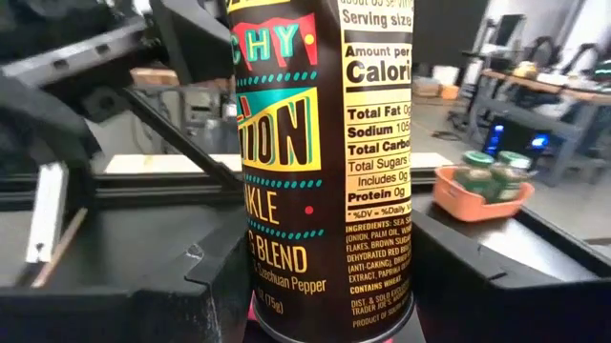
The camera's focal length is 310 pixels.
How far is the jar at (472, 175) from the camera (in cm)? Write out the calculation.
Real size ≈ 6.9 cm
Edges: (466, 189), (484, 153)
Apparent size = sqrt((484 - 466)^2 + (189 - 153)^2) = 40 px
Depth = focal length * real size / apparent size = 310 * 6.9 / 40 = 53.5 cm
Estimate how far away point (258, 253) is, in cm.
7.8
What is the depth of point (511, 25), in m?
3.459
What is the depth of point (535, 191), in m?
2.739
